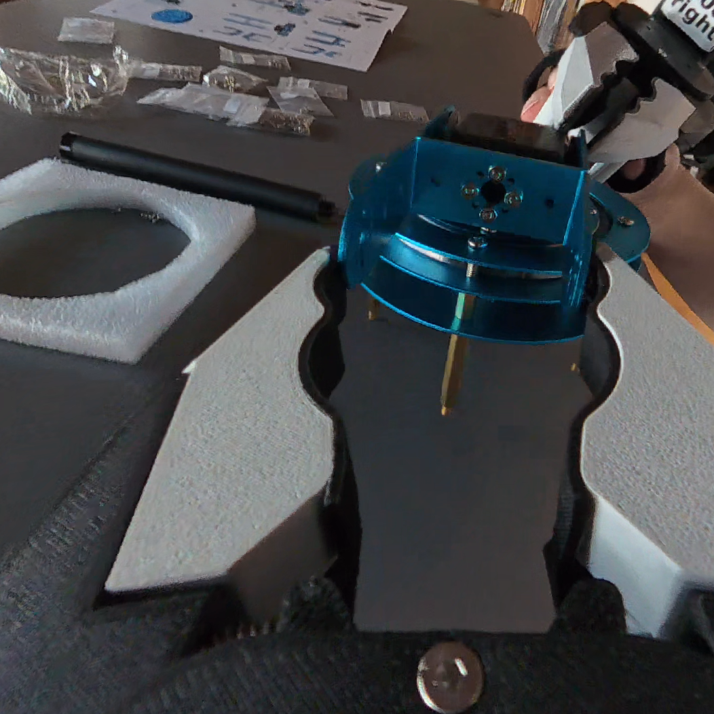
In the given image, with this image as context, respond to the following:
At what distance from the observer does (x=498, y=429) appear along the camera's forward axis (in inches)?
8.77

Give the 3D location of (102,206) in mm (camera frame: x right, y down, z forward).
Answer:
(-129, -83, 316)

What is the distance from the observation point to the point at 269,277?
28.6 cm

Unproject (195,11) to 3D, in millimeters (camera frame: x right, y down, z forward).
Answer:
(-177, -400, 634)

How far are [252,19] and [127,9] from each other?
0.412ft

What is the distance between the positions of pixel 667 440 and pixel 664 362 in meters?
0.02

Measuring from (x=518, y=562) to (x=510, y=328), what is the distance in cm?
9.7

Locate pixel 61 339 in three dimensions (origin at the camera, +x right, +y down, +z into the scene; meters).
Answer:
(-0.105, -0.010, 0.232)

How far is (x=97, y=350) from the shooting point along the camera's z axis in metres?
0.23

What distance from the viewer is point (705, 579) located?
5.8 centimetres

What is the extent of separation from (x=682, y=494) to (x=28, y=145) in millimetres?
405

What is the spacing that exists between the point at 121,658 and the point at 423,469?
0.497ft

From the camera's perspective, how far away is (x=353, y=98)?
0.50 m

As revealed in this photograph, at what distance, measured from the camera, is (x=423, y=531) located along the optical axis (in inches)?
7.48

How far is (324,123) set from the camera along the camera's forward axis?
0.44m

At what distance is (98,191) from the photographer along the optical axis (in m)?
0.31

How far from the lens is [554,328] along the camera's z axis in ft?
0.40
